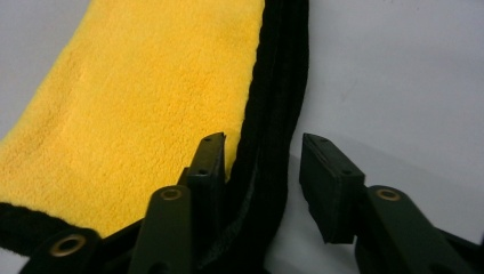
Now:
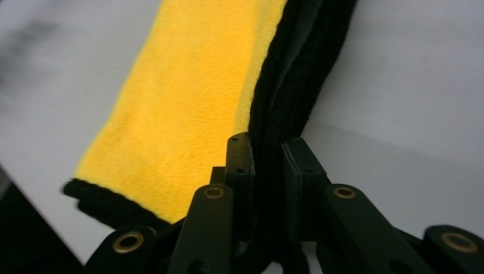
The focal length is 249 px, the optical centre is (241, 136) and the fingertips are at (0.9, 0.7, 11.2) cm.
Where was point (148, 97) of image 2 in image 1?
[79, 97]
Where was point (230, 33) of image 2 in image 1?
[174, 32]
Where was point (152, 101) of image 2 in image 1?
[83, 101]
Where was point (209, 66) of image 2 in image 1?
[151, 66]
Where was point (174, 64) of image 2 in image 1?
[111, 61]
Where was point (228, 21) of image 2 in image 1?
[174, 19]
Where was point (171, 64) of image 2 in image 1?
[108, 61]
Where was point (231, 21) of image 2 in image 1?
[176, 20]
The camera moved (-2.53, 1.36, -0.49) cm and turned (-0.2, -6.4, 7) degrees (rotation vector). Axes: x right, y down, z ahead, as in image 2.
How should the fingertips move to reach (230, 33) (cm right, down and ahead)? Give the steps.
In image 1: (174, 32)
Lens distortion: small
Corrected for the turn = (174, 32) rotated by (0.2, 6.4, -7) degrees = (191, 41)
Disparity in x = 191 - 230 = -39 px
Pixels from centre = 191 - 241 = -50 px
Depth = (focal length × move right - pixels from centre × move ahead) / disparity = (249 × (-2.53) - (-50) × (-0.49)) / (-39) = (-629.97 - 24.5) / (-39) = -654.47 / (-39) = 16.8 cm
Right of the camera = (x - centre x) × depth / focal length = (230 - 241) × 16.8 / 249 = -0.7 cm
Down from the camera = (y - centre y) × depth / focal length = (33 - 136) × 16.8 / 249 = -6.9 cm
From the fingertips = (right, down, depth) - fingertips = (-0.7, -6.9, 16.8) - (0.9, 0.7, 11.2) = (-1.6, -7.6, 5.6) cm
Would closing now pinch that exact spot? no
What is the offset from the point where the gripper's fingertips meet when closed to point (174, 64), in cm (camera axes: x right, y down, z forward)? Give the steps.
In image 1: (111, 61)
Lens distortion: small
Corrected for the turn = (111, 61) rotated by (0.2, 6.4, -7) degrees = (137, 78)
Disparity in x = 137 - 174 = -37 px
Pixels from centre = 137 - 241 = -104 px
Depth = (focal length × move right - pixels from centre × move ahead) / disparity = (249 × (-2.53) - (-104) × (-0.49)) / (-37) = (-629.97 - 50.96) / (-37) = -680.93 / (-37) = 18.4 cm
Right of the camera = (x - centre x) × depth / focal length = (174 - 241) × 18.4 / 249 = -5.0 cm
Down from the camera = (y - centre y) × depth / focal length = (64 - 136) × 18.4 / 249 = -5.3 cm
From the fingertips = (right, down, depth) - fingertips = (-5.0, -5.3, 18.4) - (0.9, 0.7, 11.2) = (-5.9, -6.0, 7.2) cm
Would closing now pinch that exact spot? no
